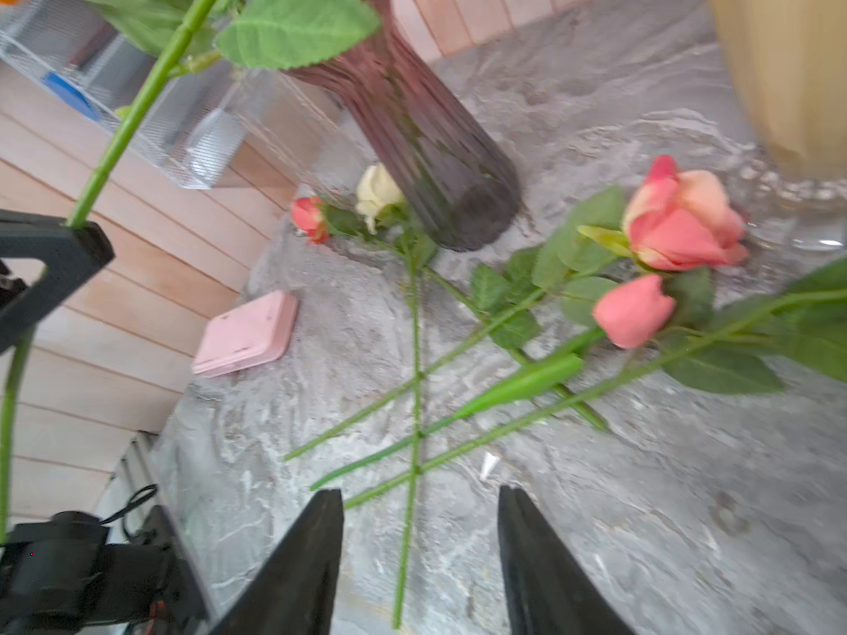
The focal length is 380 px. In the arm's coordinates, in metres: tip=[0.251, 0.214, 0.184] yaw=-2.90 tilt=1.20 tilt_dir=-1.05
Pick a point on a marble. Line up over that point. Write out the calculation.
Marble: at (788, 514)
Spot straight below the gripper: (613, 558)
Error right in the picture ≈ 0.083 m
Error up in the picture ≈ 0.014 m
Picture right, in the arm's axes = (cos(yaw), sin(yaw)) = (cos(-2.90), sin(-2.90)) = (-0.971, -0.239)
Picture up, in the arm's axes = (-sin(yaw), cos(yaw)) = (0.239, -0.971)
Move = error right * picture right + error up * picture up = 0.083 * (-0.971, -0.239) + 0.014 * (0.239, -0.971) = (-0.077, -0.033) m
Goal = tip + move = (0.251, 0.214) + (-0.077, -0.033) = (0.174, 0.181) m
Distance to move = sqrt((-0.077)^2 + (-0.033)^2) = 0.084 m
Lined up already (within 0.02 m)? 0.084 >= 0.02, so no
